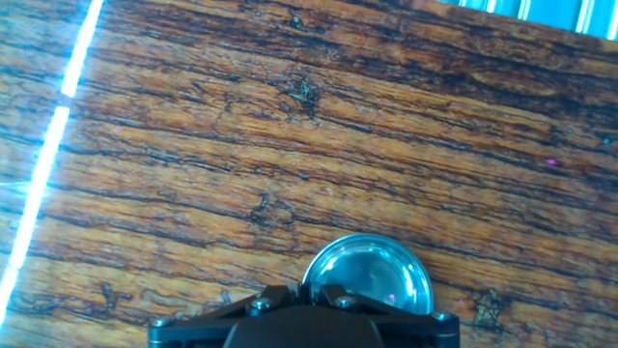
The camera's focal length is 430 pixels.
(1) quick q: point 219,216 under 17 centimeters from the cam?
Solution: No.
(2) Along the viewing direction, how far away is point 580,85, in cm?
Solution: 27.8 centimeters.
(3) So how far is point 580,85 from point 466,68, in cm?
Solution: 7.3 centimeters.
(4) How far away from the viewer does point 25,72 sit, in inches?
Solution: 10.8 inches.
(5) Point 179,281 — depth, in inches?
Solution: 10.6 inches.
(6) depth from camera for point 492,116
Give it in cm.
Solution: 27.6 centimeters.
